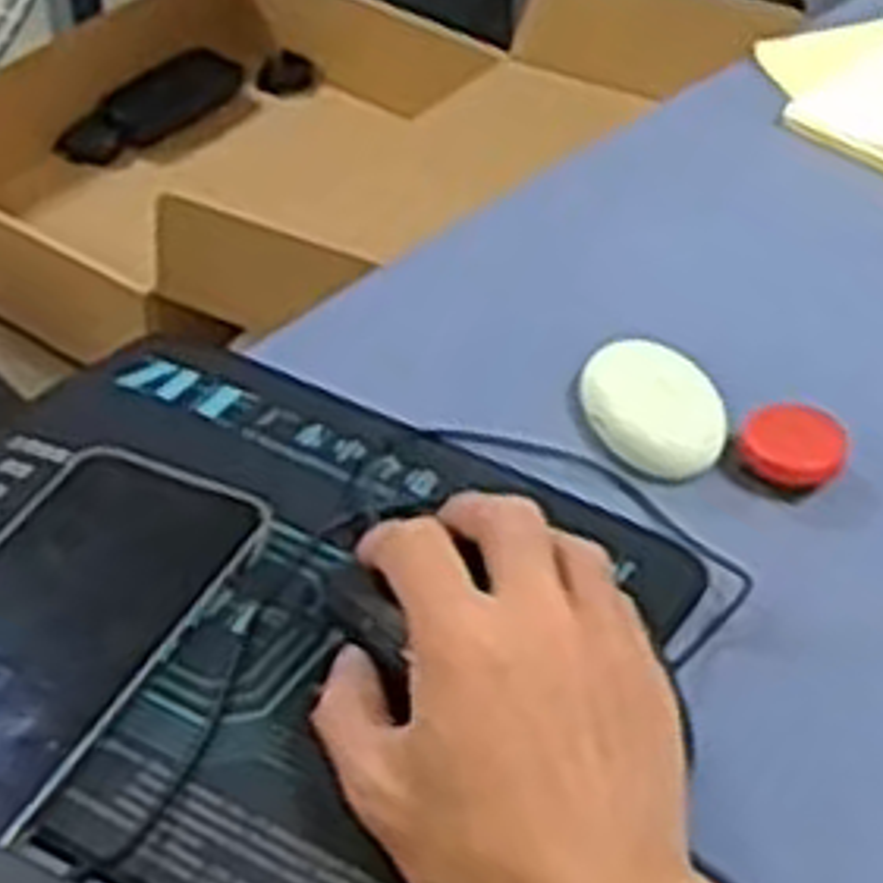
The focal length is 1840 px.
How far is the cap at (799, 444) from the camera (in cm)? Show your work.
Edges: (733, 447), (851, 447)
True size ≈ 4.4 cm
Apparent size = 851 − 733 = 118 px
Distance = focal length × true size / apparent size = 1840 × 4.4 / 118 = 68.6 cm
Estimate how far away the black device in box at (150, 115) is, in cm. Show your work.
Edges: (63, 159), (240, 62)
True size ≈ 14.8 cm
Apparent size = √((240 − 63)² + (159 − 62)²) = 202 px
Distance = focal length × true size / apparent size = 1840 × 14.8 / 202 = 134.8 cm
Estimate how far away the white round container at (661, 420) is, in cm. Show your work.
Edges: (579, 411), (727, 411)
True size ≈ 5.6 cm
Apparent size = 727 − 579 = 148 px
Distance = focal length × true size / apparent size = 1840 × 5.6 / 148 = 69.6 cm
